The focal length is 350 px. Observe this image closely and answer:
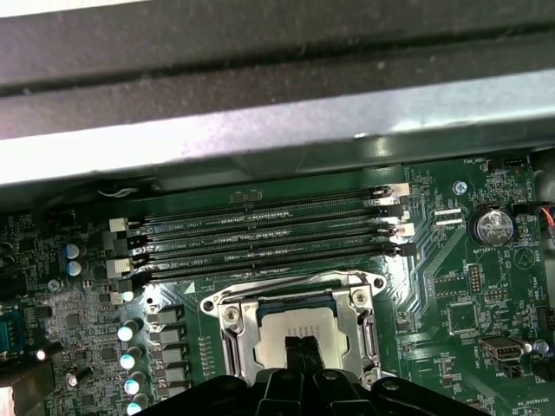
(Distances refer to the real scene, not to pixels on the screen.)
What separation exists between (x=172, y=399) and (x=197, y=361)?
0.102 m

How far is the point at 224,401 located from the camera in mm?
94

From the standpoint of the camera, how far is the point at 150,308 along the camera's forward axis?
0.187m

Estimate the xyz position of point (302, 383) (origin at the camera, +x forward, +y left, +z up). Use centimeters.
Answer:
(10.4, -0.8, -5.2)

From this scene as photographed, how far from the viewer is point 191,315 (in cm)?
18.8

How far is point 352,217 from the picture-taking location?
0.615 ft

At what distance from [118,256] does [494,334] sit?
0.686 ft

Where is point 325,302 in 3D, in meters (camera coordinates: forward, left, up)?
(0.183, -0.026, -0.048)

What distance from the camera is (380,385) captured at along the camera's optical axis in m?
0.105

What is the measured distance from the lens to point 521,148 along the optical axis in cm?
18.7

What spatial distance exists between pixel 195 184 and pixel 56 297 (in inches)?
3.91

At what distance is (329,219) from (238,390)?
0.355 feet

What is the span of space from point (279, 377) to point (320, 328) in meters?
0.079

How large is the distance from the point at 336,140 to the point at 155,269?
0.547 ft

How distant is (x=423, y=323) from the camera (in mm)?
191

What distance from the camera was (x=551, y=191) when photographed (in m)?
0.191

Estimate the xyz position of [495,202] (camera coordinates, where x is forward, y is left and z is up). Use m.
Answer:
(0.192, -0.124, 0.006)

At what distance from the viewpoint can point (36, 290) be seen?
0.187 metres
